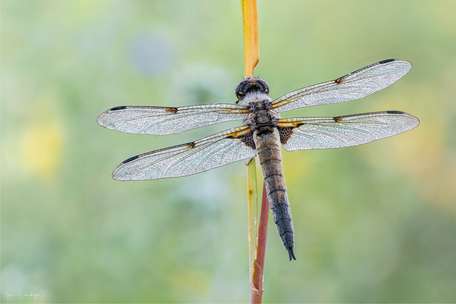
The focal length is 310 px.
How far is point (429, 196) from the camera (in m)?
0.11
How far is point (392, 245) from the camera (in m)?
0.10
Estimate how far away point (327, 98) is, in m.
0.08
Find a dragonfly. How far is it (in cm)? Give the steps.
Location: (261, 132)
Endpoints: (115, 168), (414, 116)
Apparent size = sqrt((414 - 115)**2 + (168 - 116)**2) = 303 px
Real size ~ 7.1 cm
Distance = focal length * real size / apparent size = 310 * 7.1 / 303 = 7.3 cm
